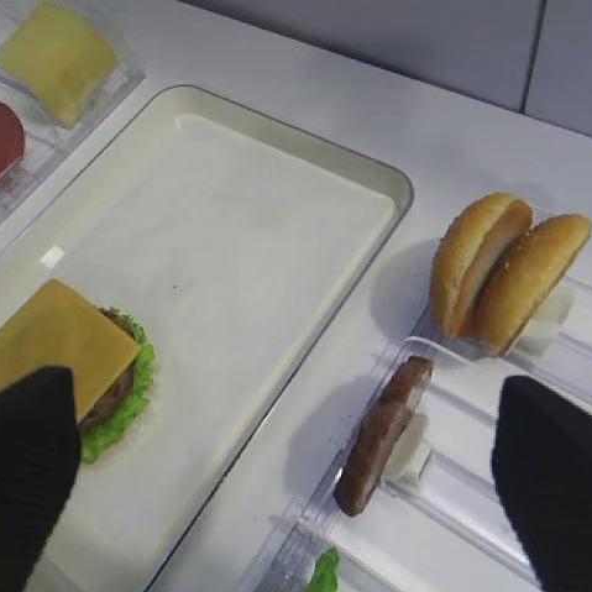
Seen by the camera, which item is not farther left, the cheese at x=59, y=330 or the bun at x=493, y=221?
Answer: The bun.
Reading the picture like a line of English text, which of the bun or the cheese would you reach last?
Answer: The bun.
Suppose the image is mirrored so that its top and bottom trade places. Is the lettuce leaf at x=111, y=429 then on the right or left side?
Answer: Left.
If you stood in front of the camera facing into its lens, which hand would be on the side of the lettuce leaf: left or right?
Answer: Right.
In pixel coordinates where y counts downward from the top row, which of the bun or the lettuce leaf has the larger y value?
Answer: The lettuce leaf.
